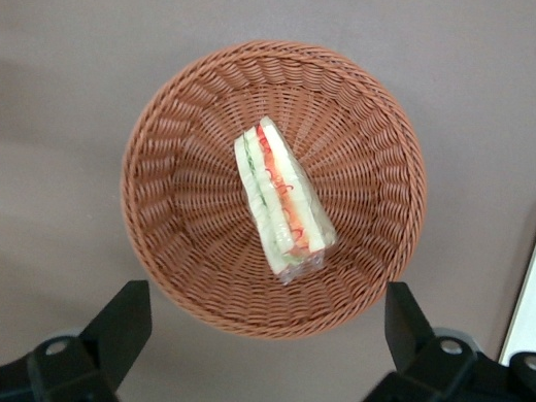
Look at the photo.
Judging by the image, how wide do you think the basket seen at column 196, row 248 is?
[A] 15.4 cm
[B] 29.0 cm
B
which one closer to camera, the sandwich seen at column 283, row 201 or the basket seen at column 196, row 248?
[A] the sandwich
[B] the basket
A
